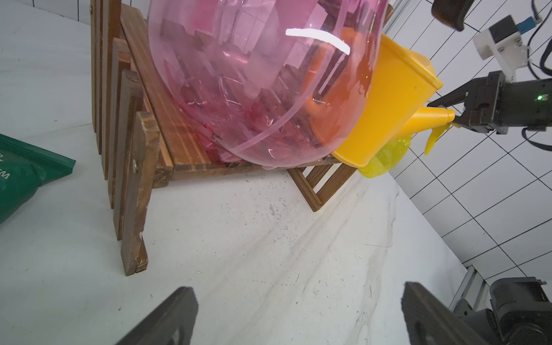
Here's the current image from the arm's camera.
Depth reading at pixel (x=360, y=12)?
121mm, roughly.
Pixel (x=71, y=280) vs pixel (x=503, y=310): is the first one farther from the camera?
nope
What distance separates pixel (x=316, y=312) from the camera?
About 289mm from the camera.
